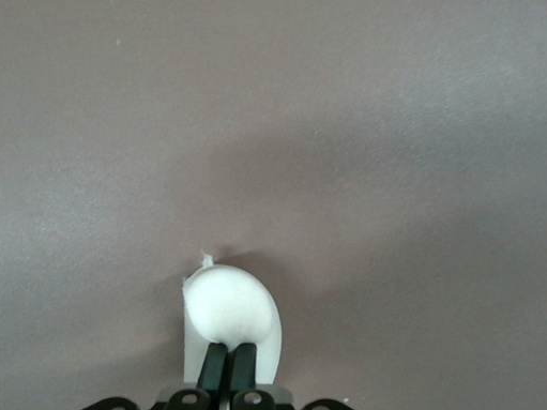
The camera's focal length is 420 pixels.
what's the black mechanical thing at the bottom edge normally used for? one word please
gripping

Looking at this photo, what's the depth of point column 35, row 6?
roughly 172 millimeters

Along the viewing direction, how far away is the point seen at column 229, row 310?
roughly 153 millimeters

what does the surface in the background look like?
plain, smooth and greyish-brown

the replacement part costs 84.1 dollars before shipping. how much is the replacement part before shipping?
84.1 dollars

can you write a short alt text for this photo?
a white rounded object at the tips of a black gripper, over a plain greyish-brown surface.

